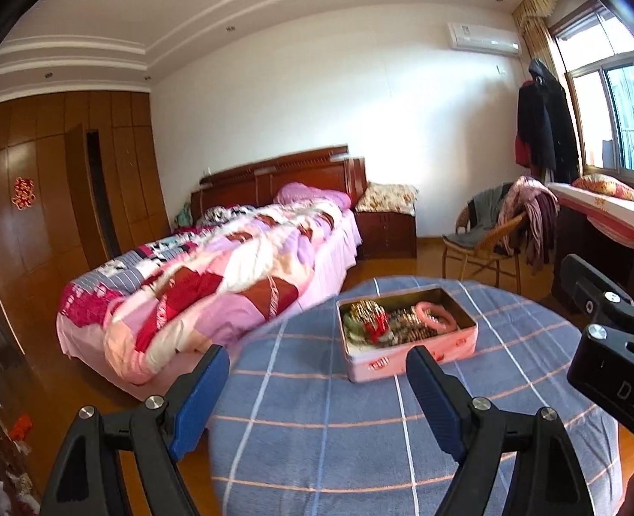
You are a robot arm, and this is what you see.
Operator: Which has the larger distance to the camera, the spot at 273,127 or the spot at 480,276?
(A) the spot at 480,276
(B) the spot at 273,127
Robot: B
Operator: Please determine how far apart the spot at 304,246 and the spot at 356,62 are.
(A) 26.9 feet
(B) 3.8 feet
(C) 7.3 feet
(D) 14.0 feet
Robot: C
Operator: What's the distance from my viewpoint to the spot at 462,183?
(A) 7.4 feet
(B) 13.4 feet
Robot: A
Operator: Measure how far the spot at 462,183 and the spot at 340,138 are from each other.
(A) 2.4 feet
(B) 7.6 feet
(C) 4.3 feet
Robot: C
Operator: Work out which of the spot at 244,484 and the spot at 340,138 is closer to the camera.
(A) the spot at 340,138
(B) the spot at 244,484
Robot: B
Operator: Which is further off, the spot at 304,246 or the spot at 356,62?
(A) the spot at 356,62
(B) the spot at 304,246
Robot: A
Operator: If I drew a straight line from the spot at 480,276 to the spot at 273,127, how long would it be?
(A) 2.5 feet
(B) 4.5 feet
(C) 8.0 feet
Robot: C
